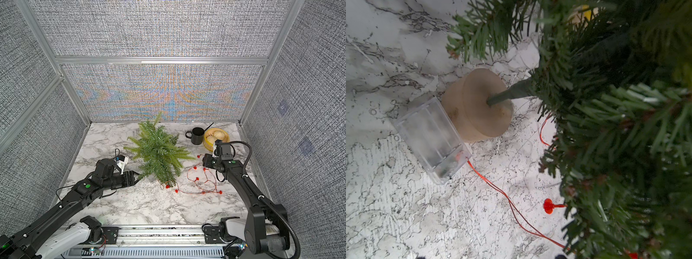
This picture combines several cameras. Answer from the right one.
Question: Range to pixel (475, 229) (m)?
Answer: Estimated at 0.243 m.

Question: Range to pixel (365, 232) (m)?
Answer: Estimated at 0.153 m.

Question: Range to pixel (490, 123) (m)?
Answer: Estimated at 0.228 m.

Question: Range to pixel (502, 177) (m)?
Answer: Estimated at 0.292 m.

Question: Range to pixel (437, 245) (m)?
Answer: Estimated at 0.202 m.

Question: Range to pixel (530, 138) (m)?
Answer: Estimated at 0.357 m.

